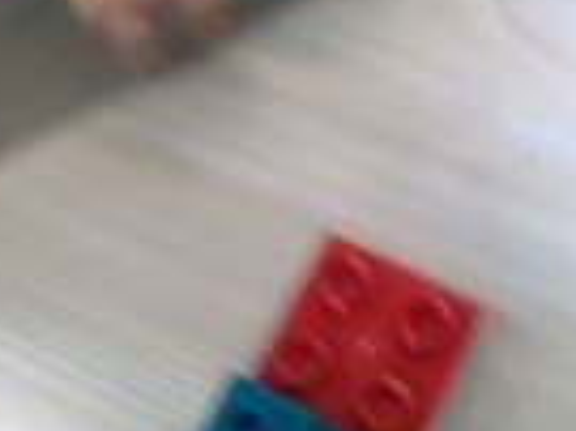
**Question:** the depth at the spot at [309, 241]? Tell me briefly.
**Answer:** Looking through the camera, the spot at [309, 241] is about 19.6cm away.

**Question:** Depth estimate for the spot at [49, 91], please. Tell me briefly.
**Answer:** From the viewpoint of this photo, the spot at [49, 91] is 19.7cm away.

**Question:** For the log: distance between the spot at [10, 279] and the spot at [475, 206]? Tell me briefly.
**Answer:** As the crow flies, the spot at [10, 279] to the spot at [475, 206] is 10.1cm.

